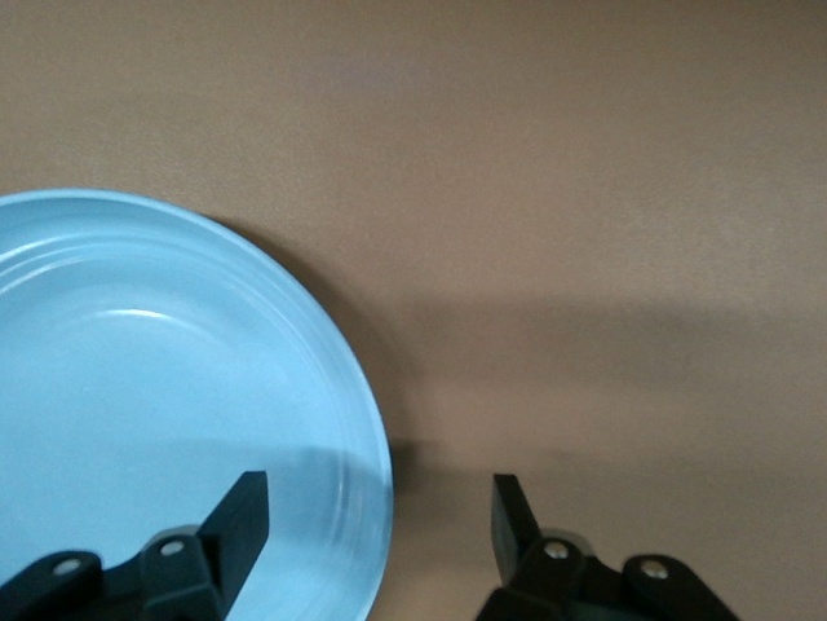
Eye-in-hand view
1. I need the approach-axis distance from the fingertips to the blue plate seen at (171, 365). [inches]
0.7
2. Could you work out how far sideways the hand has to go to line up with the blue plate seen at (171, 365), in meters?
left 0.076
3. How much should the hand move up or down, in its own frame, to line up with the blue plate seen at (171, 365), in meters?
up 0.039
